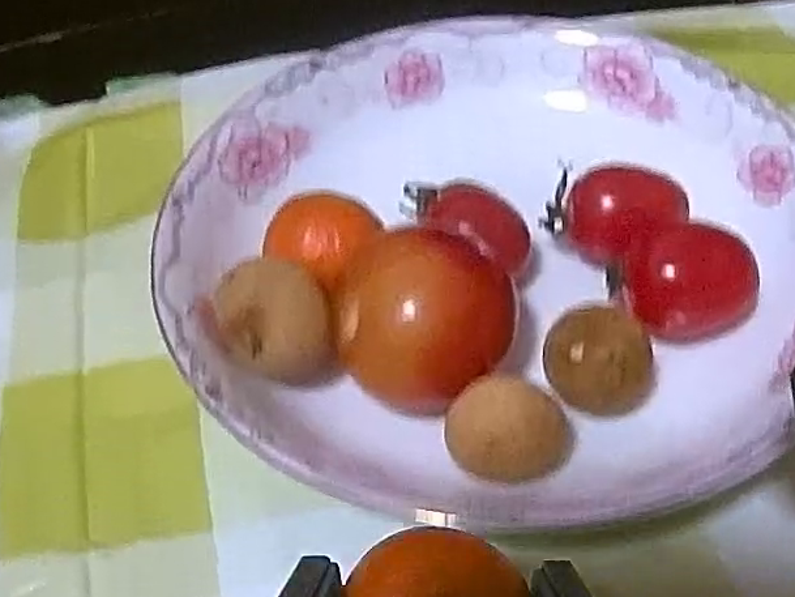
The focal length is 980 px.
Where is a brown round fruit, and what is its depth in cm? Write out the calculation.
Location: (601, 358)
Opposite edges: (598, 305), (598, 416)
Apparent span = 416 - 305 = 111 px
True span ≈ 2.6 cm
Depth = focal length × true span / apparent span = 980 × 2.6 / 111 = 23.0 cm
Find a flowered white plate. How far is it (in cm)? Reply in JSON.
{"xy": [507, 105], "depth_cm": 30.3}
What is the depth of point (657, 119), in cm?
29.2
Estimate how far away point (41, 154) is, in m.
0.312
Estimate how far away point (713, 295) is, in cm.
23.7
